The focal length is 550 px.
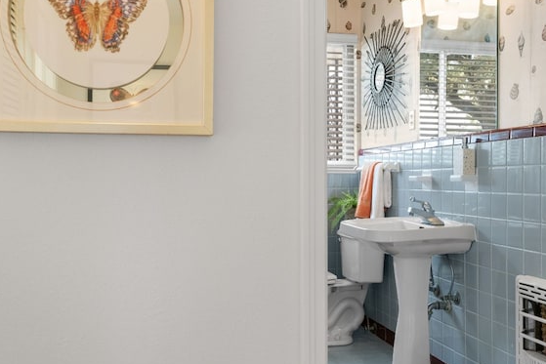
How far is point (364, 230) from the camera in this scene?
2834 millimetres

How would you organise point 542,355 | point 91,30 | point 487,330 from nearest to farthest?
point 91,30 → point 542,355 → point 487,330

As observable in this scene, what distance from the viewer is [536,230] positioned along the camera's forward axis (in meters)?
2.33

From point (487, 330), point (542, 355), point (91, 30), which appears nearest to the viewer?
point (91, 30)

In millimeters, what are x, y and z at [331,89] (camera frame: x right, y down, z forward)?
(470, -744, 4423)

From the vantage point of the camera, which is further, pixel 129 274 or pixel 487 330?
pixel 487 330

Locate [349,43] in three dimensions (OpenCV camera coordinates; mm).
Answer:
(602, -1095, 4354)

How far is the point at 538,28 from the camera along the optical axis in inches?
92.2

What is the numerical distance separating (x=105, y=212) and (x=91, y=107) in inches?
9.5

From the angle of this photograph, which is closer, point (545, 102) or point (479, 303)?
point (545, 102)

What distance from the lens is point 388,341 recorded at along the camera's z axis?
3808 millimetres

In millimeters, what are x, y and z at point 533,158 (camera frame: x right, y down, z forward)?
(1108, -100, 2340)

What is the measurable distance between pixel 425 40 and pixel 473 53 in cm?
51

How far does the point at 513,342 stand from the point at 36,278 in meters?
2.10

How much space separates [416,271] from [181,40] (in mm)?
1999

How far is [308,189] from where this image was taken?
136cm

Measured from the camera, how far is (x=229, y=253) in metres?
1.34

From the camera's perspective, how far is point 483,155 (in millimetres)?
2708

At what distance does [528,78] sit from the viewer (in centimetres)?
243

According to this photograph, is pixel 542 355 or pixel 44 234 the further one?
pixel 542 355

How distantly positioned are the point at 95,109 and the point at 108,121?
0.13 ft

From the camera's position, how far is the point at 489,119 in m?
2.70

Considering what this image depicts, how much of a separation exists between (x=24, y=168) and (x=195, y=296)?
1.60 feet
